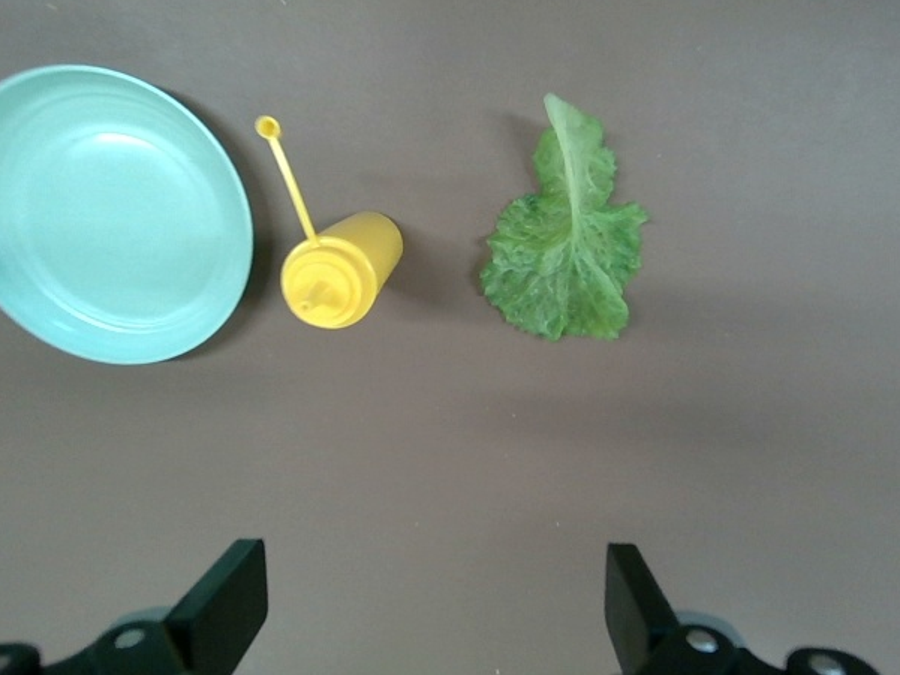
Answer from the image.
Which direction would be a mistaken instruction for sliding from the yellow squeeze bottle at (334, 274) over to the lettuce leaf in this image, left or right?
A: right
B: left
B
Considering only the yellow squeeze bottle at (334, 274) and the lettuce leaf, is the lettuce leaf in the background or the foreground?
A: the background
B: the foreground
A
Would a robot be mistaken if it reported that the yellow squeeze bottle at (334, 274) appears right of the lettuce leaf in the camera image?
A: no
B: yes
B
